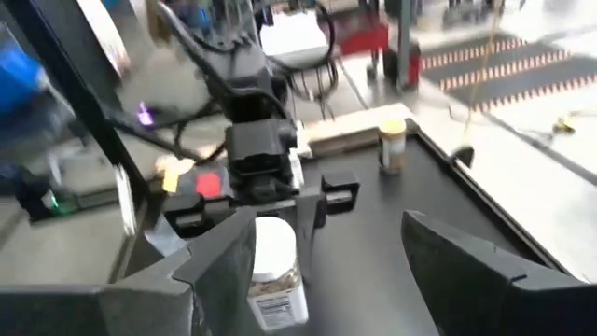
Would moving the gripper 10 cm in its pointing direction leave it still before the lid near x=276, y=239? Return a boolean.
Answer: false
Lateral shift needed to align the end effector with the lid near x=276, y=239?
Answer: Approximately 2.8 cm left.
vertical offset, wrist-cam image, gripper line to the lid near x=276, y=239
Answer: 6.3 cm down.
